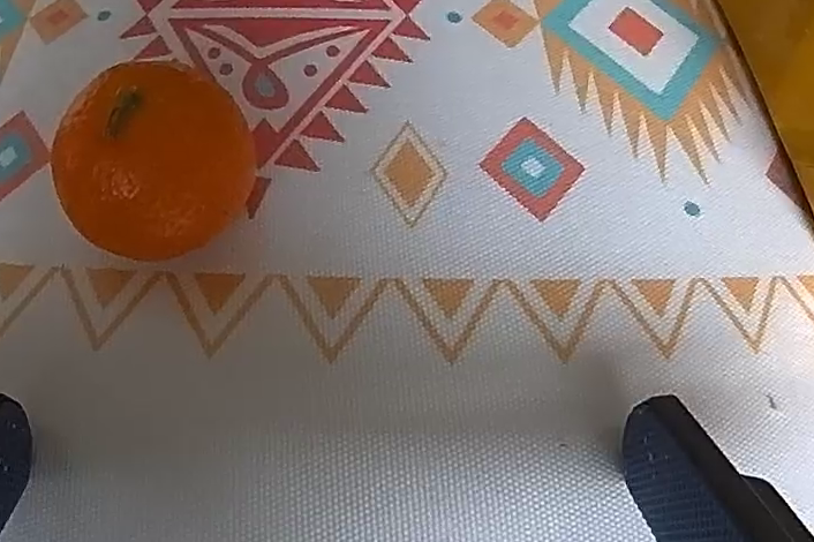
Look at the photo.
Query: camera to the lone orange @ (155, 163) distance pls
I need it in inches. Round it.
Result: roughly 4in
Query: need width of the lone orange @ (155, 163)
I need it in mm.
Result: roughly 35mm
